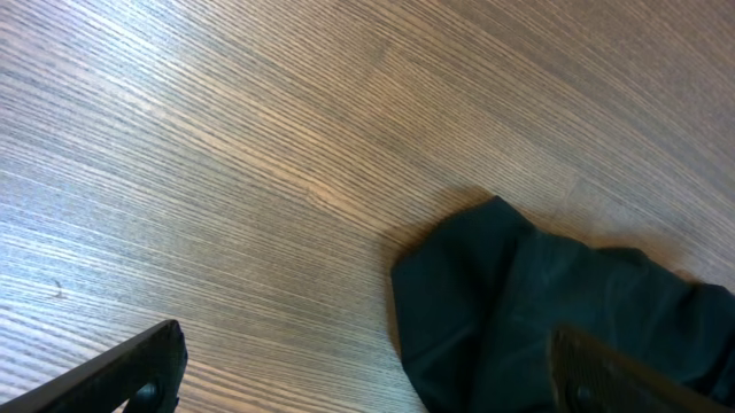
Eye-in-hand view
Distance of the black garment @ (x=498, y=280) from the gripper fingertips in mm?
around 185 mm
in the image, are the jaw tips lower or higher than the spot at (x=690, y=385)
higher
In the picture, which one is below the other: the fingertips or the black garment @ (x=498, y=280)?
the fingertips
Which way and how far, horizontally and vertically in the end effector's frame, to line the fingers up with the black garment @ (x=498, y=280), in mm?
90 mm to the right and 85 mm down
